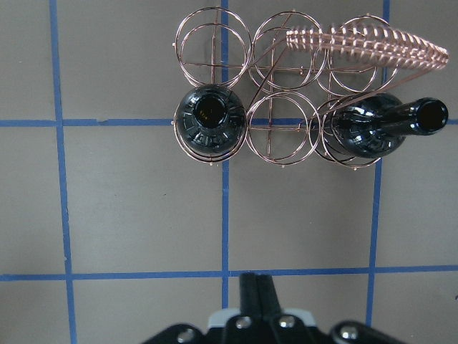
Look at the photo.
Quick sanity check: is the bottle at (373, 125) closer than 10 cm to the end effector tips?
No

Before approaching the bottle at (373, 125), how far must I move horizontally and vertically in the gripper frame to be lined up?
Right: 12.6 cm and up: 8.8 cm

